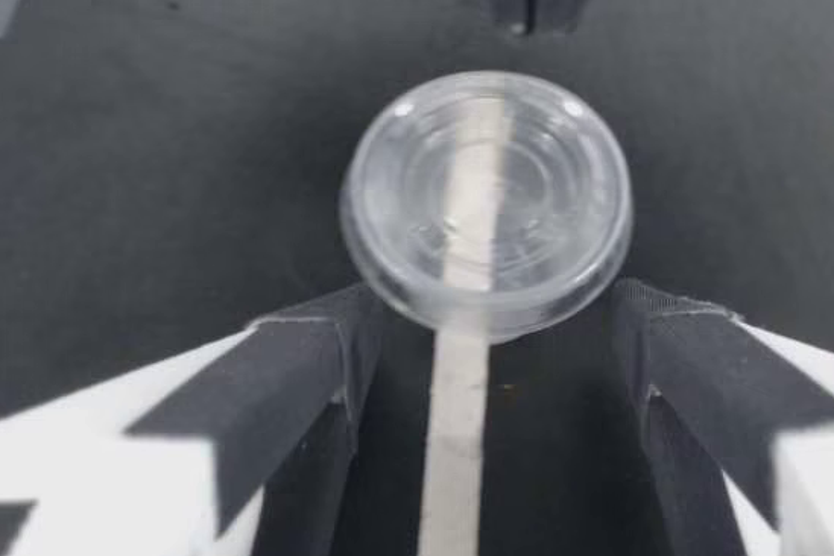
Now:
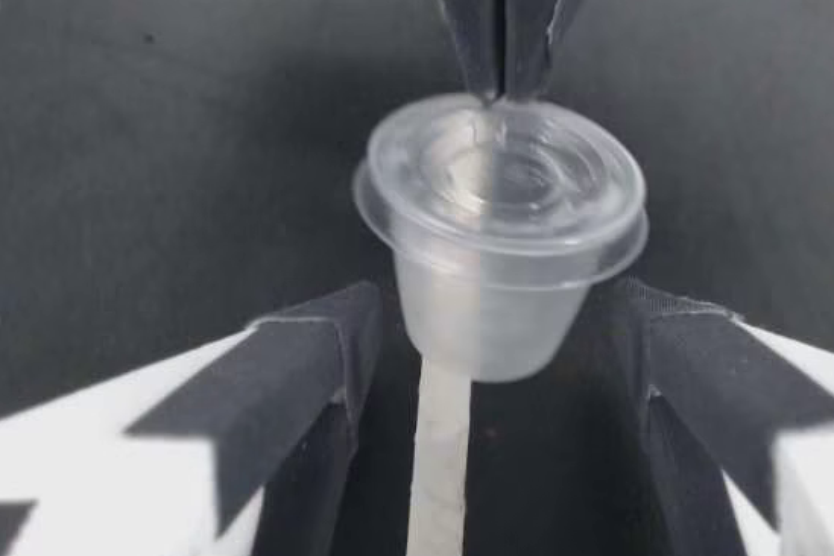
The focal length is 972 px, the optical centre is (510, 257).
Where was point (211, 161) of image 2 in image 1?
[234, 129]
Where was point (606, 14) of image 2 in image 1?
out of view
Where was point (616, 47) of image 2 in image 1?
[629, 20]
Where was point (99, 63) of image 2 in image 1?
[124, 32]
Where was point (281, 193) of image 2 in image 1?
[302, 160]
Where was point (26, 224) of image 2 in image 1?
[54, 188]
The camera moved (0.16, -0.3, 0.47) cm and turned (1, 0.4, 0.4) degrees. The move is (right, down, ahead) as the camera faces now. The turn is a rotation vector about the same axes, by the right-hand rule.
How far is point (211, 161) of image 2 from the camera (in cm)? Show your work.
In image 1: (234, 129)
Lens distortion: small
Corrected for the turn = (234, 129) rotated by (-1, -0.4, -0.4) degrees = (226, 148)
Shift in x = 226 − 211 = 15 px
Pixels from centre = 226 − 510 = -284 px
Depth = (focal length × move right − pixels from centre × move ahead) / shift = (972 × 0.16 − (-284) × 0.47) / 15 = (155.52 − (-133.48)) / 15 = 289 / 15 = 19.3 cm
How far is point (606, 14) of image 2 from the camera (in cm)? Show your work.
In image 1: out of view, so can't triangulate
Depth ≈ 20.6 cm
